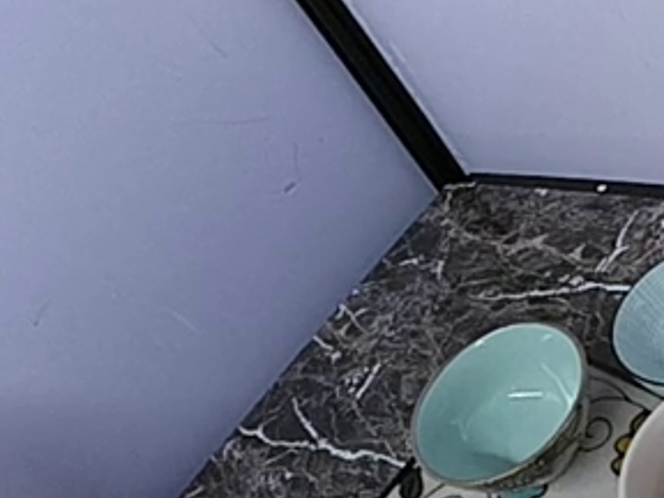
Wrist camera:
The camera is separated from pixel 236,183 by 80.8 centimetres.
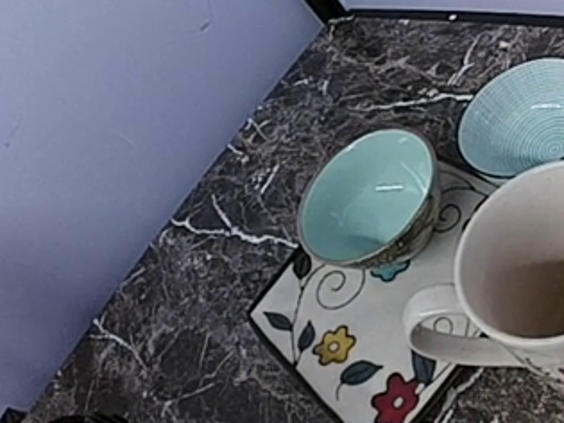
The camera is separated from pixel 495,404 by 36.1 centimetres.
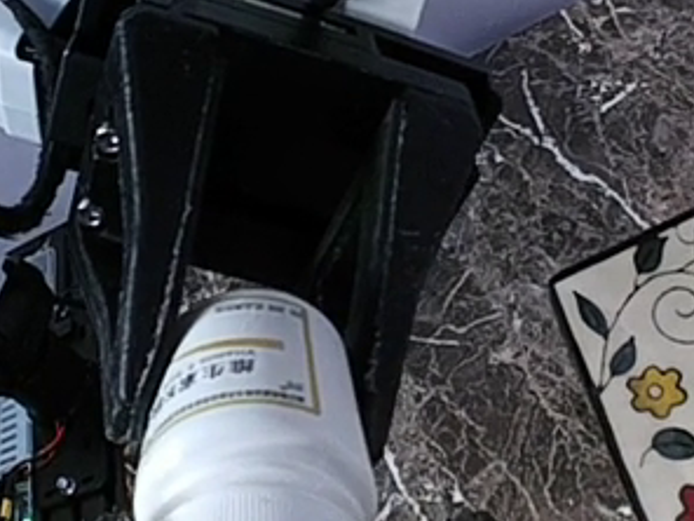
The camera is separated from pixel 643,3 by 65.0 centimetres.
